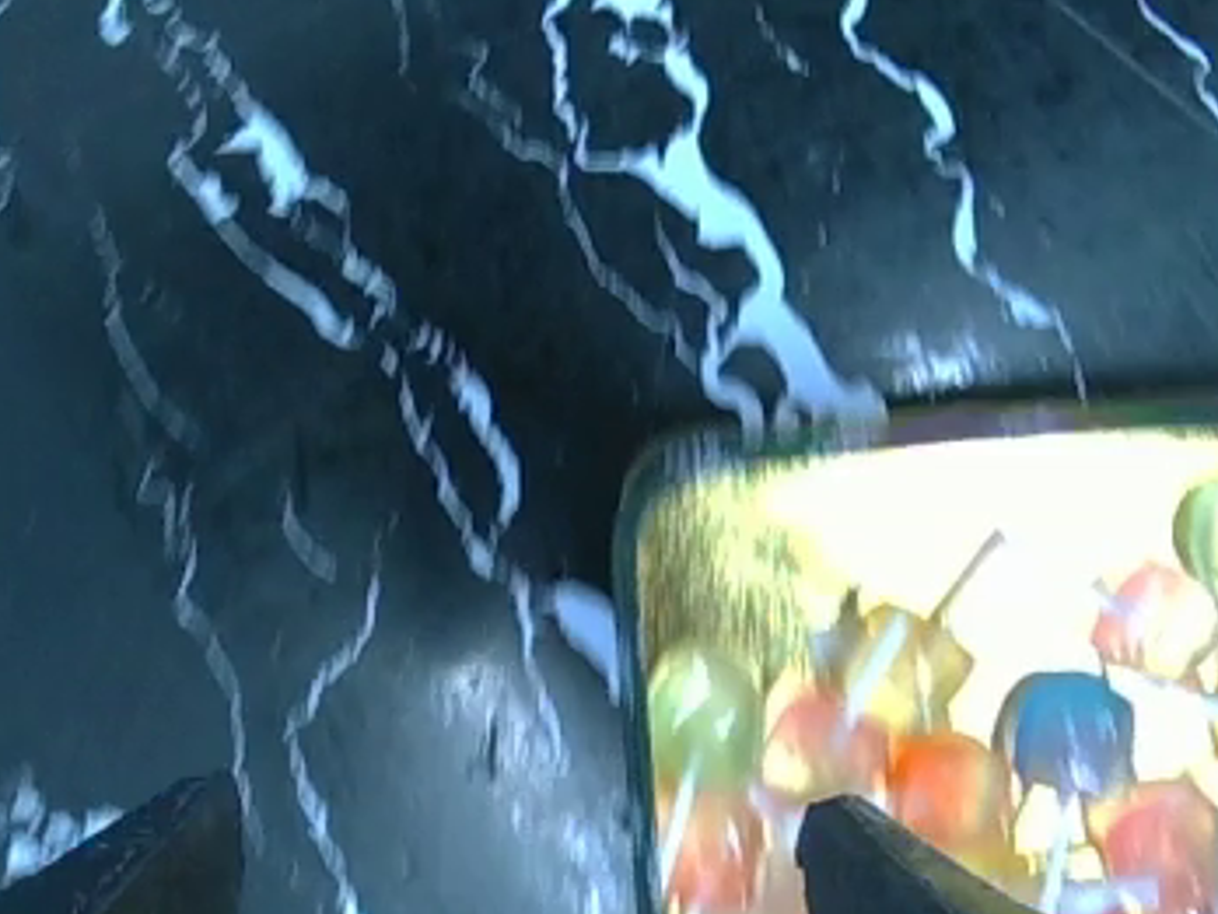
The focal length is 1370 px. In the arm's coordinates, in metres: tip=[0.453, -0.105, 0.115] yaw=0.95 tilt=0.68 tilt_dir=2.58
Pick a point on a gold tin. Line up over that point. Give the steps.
Gold tin: at (747, 551)
Where the gripper would land: (565, 638)
Gap right in the picture ≈ 0.031 m
Gap up in the picture ≈ 0.017 m
Picture right, in the arm's axes = (cos(yaw), sin(yaw)) = (cos(0.95), sin(0.95)) = (0.582, 0.813)
Picture up, in the arm's axes = (-sin(yaw), cos(yaw)) = (-0.813, 0.582)
Move = gap right × picture right + gap up × picture up = 0.031 × (0.582, 0.813) + 0.017 × (-0.813, 0.582) = (0.004, 0.035) m
New position = tip + move = (0.453, -0.105) + (0.004, 0.035) = (0.457, -0.070) m
Distance to move = √(0.004² + 0.035²) = 0.035 m
Already lined up (within 0.02 m)? 0.035 ≥ 0.02, so no
